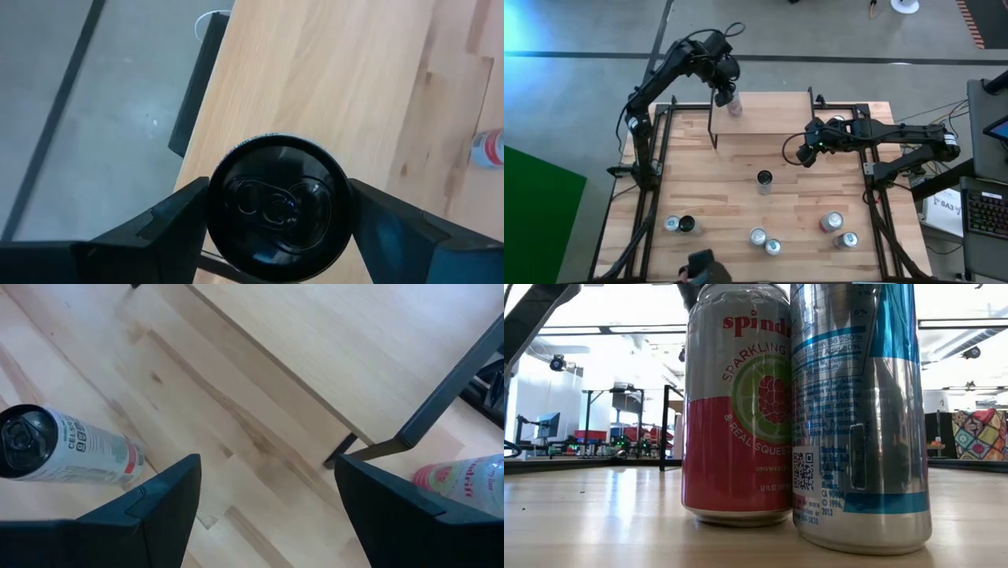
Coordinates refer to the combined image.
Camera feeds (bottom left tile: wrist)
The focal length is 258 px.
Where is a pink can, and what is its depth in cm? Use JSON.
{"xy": [465, 483], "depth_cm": 22.9}
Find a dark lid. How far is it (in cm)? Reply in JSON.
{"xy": [27, 442], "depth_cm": 18.3}
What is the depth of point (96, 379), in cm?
36.4
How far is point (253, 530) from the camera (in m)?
0.311
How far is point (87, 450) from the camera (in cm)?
21.3
